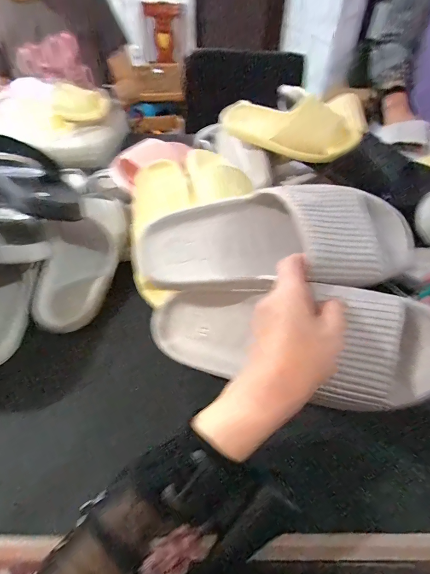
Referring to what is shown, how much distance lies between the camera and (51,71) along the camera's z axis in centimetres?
102.7

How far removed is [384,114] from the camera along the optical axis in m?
0.960

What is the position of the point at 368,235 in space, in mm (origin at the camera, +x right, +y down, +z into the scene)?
(149, -50, 296)

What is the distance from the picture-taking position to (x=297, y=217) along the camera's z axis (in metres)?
0.270

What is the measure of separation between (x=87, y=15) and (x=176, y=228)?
3.543 ft

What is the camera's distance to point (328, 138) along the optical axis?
1.828ft

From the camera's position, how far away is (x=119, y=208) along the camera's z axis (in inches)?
19.94

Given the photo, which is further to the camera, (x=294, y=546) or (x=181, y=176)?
(x=181, y=176)

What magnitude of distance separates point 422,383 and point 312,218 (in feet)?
0.608

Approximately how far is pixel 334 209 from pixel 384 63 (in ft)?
3.241

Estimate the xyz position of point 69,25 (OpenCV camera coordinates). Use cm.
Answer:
(-46.4, -83.4, 97.0)

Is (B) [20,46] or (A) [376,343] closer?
(A) [376,343]

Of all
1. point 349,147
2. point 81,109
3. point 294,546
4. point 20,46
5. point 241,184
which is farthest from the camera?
point 20,46

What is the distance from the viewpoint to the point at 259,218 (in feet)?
1.023

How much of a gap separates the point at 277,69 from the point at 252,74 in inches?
4.43

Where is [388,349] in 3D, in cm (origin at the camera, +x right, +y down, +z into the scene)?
(15.2, 5.4, 26.5)

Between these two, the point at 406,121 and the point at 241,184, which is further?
the point at 406,121

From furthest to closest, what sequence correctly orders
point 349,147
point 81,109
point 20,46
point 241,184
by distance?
point 20,46 > point 81,109 > point 349,147 > point 241,184

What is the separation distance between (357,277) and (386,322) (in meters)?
0.048

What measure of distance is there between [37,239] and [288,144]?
0.522 meters

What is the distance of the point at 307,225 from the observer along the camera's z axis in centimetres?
27.3

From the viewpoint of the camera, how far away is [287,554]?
9.91 inches

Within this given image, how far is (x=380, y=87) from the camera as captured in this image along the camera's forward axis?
94.0cm
